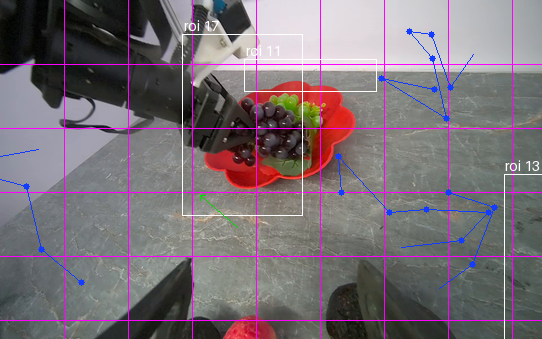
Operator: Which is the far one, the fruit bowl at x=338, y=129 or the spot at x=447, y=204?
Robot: The fruit bowl at x=338, y=129
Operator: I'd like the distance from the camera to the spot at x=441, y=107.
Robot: 318 millimetres
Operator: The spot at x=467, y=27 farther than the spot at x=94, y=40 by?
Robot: 198 millimetres
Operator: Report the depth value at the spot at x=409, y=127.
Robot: 309 millimetres
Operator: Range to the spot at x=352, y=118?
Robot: 281 millimetres
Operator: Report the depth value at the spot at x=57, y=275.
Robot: 307 millimetres
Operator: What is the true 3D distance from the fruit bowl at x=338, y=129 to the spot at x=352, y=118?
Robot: 30 millimetres
